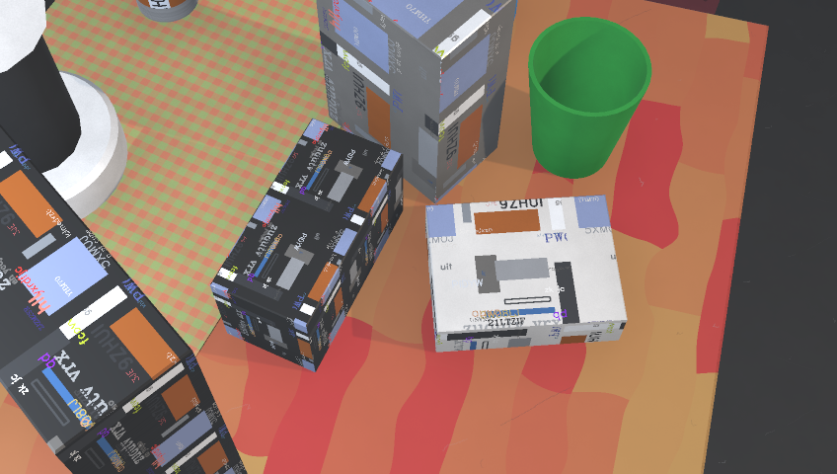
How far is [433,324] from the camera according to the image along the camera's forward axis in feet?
2.28

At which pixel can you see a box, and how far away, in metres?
(523, 274), 0.679 metres

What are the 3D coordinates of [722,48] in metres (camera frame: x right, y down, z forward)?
(0.220, -0.136, 0.803)

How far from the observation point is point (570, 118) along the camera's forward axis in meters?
0.67

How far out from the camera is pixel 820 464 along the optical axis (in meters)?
1.37

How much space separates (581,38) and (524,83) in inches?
3.26

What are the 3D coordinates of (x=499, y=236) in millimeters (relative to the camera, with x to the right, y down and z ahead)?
(51, 0, 691)

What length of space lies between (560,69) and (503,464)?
0.26 metres

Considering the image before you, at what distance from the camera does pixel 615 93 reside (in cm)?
73.3

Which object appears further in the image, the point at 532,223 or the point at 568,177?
the point at 568,177

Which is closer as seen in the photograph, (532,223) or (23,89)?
(23,89)

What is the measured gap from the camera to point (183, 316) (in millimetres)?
698

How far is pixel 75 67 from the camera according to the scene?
0.79m

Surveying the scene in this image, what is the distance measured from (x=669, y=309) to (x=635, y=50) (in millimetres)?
164

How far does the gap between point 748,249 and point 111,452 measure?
1.26 meters

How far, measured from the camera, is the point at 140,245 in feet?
2.37

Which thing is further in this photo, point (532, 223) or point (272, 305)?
point (532, 223)

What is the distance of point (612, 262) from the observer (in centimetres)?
68.3
